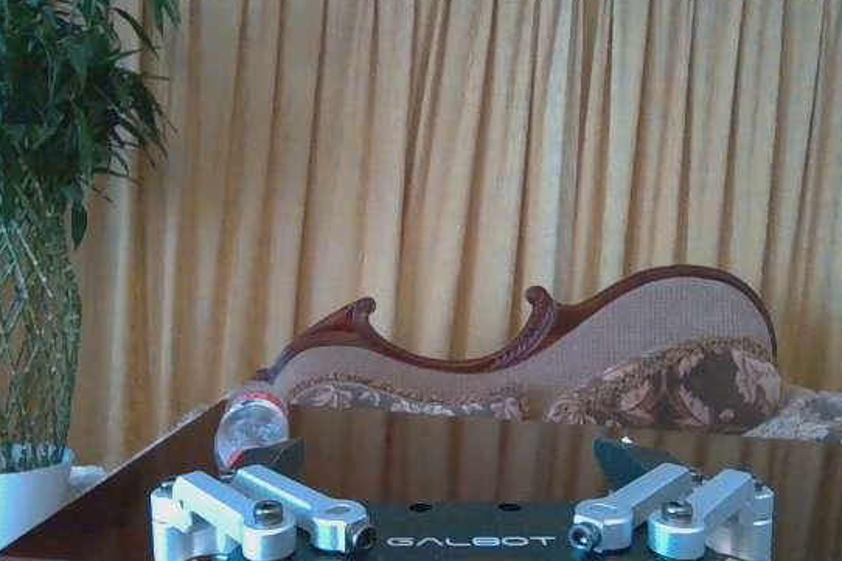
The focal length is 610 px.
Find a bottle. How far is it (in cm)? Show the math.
Location: (253, 423)
Edges: (215, 440), (284, 401)
Size in pixels = √((284 - 215)² + (440 - 401)²) = 79 px
Actual size ≈ 7.5 cm
Depth = focal length · actual size / size in pixels = 610 · 7.5 / 79 = 57.9 cm
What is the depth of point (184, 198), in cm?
245.2
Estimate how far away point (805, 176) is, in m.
2.54
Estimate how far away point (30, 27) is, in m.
1.64
